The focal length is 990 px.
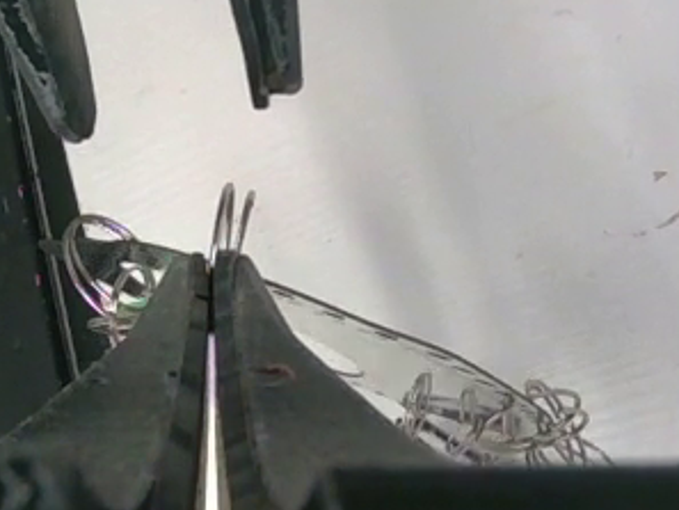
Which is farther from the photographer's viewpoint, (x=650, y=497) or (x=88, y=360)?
(x=88, y=360)

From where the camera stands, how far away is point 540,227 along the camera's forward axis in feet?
1.298

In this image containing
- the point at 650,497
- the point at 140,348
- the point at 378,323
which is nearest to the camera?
the point at 650,497

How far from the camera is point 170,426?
0.084 m

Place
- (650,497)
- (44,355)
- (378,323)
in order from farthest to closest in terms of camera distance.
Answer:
(44,355), (378,323), (650,497)

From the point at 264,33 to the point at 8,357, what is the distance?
34.0 centimetres

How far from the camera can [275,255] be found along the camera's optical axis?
41.8 cm

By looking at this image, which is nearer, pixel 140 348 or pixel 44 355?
pixel 140 348

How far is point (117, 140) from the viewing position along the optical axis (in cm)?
44.8

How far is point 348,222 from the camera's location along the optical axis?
1.358 feet

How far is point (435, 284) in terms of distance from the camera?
1.312 ft

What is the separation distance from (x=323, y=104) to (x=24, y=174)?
14.9cm

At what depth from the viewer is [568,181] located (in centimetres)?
39.7

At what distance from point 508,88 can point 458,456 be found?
0.148 meters

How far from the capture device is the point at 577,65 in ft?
1.331

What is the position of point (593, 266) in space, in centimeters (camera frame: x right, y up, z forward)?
(9.4, -0.3, 38.8)

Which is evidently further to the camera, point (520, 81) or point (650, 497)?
point (520, 81)

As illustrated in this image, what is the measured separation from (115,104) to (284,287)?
0.124 meters

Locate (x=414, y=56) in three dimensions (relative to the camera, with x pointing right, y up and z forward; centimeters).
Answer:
(3.1, 8.6, 42.3)

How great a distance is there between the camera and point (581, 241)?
391 millimetres

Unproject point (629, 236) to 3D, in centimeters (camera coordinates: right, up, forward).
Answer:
(10.8, 0.8, 38.7)

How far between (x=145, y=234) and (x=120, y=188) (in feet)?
0.086

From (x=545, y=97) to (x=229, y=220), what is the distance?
139mm
